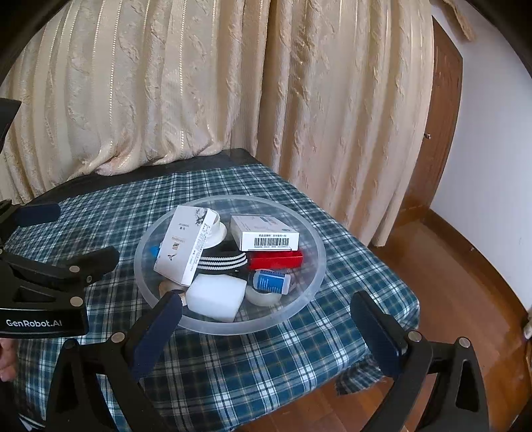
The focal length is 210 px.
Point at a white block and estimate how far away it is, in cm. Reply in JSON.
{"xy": [216, 297], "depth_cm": 17.9}
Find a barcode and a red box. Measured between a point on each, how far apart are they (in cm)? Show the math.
Barcode: pixel (271, 242), depth ≈ 22.2 cm
Red box: pixel (276, 259), depth ≈ 22.3 cm
Difference across the image ≈ 2.0 cm
Depth difference = 22.3 - 22.2 = 0.1 cm
Straight-line distance = sqrt(difference across the image^2 + depth difference^2) = sqrt(2.0^2 + 0.1^2) = 2.0 cm
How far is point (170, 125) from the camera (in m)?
0.471
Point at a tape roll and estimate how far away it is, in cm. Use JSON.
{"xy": [263, 297], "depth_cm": 19.4}
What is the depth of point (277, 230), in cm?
22.8
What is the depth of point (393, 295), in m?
0.207
